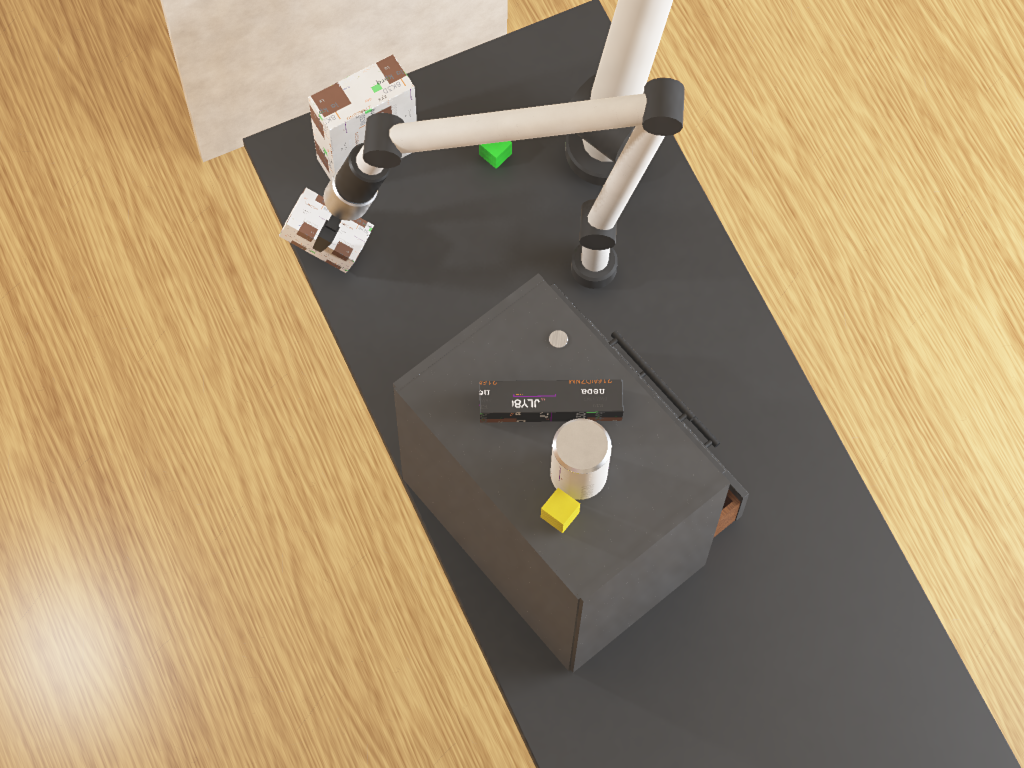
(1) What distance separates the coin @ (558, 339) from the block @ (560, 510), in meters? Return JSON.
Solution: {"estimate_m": 0.25}
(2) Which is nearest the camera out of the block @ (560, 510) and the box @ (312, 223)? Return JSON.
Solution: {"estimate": "block"}
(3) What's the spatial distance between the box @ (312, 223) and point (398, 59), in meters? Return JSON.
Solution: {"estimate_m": 1.00}
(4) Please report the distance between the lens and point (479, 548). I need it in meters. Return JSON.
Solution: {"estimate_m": 3.15}
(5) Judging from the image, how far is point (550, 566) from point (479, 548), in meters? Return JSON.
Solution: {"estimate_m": 0.30}
